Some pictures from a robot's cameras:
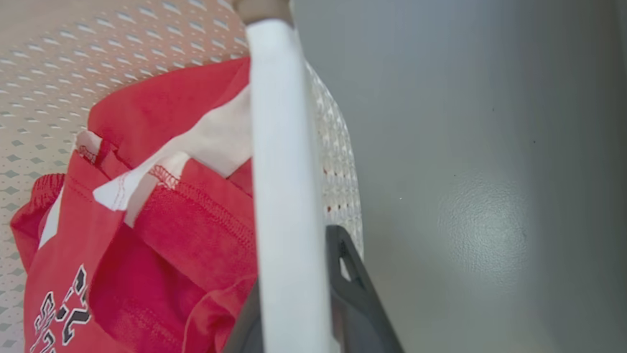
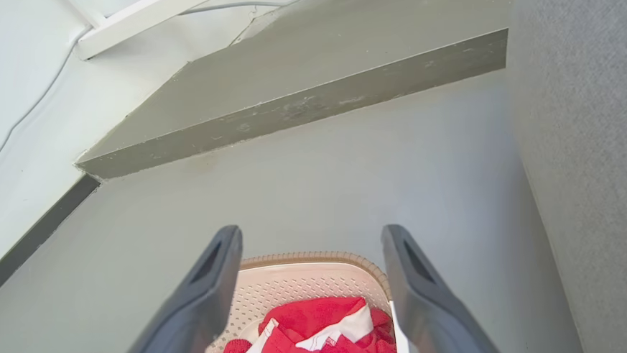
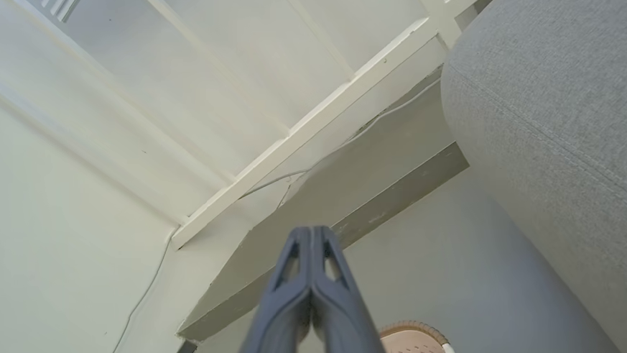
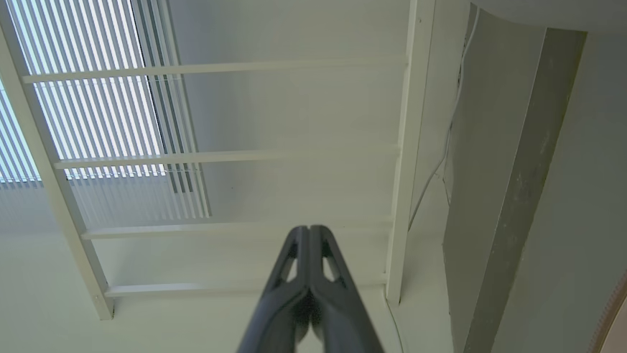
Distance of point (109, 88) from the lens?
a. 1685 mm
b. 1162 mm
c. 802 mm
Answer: c. 802 mm
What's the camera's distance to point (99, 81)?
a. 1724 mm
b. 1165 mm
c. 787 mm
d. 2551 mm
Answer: c. 787 mm
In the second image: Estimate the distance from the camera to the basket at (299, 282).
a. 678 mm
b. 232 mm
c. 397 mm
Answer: c. 397 mm
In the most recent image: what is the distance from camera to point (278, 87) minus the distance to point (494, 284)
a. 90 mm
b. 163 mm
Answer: b. 163 mm
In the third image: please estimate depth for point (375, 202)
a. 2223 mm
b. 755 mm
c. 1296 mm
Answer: b. 755 mm
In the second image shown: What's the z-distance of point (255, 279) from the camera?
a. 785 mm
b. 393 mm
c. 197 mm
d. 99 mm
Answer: b. 393 mm
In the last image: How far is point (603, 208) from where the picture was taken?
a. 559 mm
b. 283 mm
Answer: a. 559 mm
